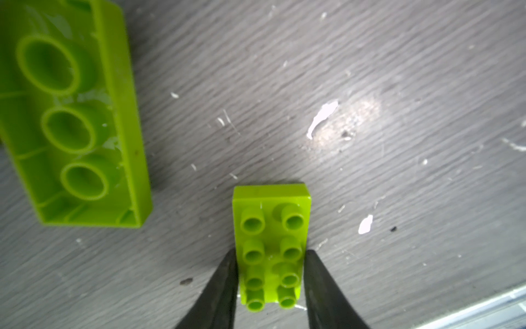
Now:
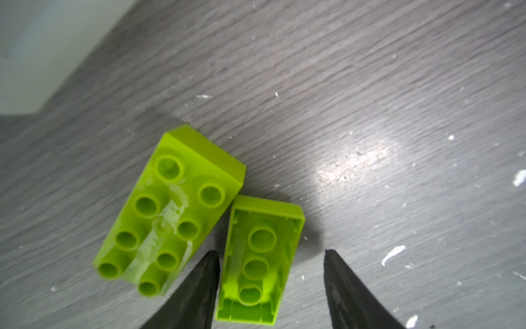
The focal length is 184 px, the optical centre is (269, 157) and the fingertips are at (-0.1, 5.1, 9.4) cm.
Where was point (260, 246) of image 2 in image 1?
[52, 81]
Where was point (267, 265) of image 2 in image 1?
[89, 126]
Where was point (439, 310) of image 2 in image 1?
[400, 205]
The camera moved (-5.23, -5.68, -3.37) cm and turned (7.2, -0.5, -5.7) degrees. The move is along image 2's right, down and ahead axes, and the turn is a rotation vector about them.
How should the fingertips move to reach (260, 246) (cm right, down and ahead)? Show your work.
Match in image 1: (52, 81)
Lens distortion: small
With the camera's turn undone = (52, 81) rotated by (-7.2, 0.5, 5.7) degrees = (73, 88)
Parallax in x = 73 - 260 = -187 px
Pixels from centre = 73 - 269 = -196 px
Depth = (focal length * move right - pixels from centre * move ahead) / parallax = (184 * (-5.23) - (-196) * (-3.37)) / (-187) = (-962.32 - 660.52) / (-187) = -1622.84 / (-187) = 8.7 cm
Right of the camera ~ -0.4 cm
Down from the camera ~ 3.9 cm
From the fingertips = (right, down, depth) - fingertips = (-0.4, 3.9, 8.7) - (-0.1, 5.1, 9.4) = (-0.3, -1.2, -0.7) cm
Would closing now pinch that exact spot? maybe
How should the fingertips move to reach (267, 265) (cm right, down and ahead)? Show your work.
Match in image 1: (89, 126)
Lens distortion: small
With the camera's turn undone = (89, 126) rotated by (-7.2, 0.5, 5.7) degrees = (98, 132)
Parallax in x = 98 - 267 = -169 px
Pixels from centre = 98 - 269 = -171 px
Depth = (focal length * move right - pixels from centre * move ahead) / parallax = (184 * (-5.23) - (-171) * (-3.37)) / (-169) = (-962.32 - 576.27) / (-169) = -1538.59 / (-169) = 9.1 cm
Right of the camera ~ -0.1 cm
Down from the camera ~ 5.0 cm
From the fingertips = (right, down, depth) - fingertips = (-0.1, 5.0, 9.1) - (-0.1, 5.1, 9.4) = (0.0, -0.1, -0.3) cm
Would closing now pinch that exact spot? yes
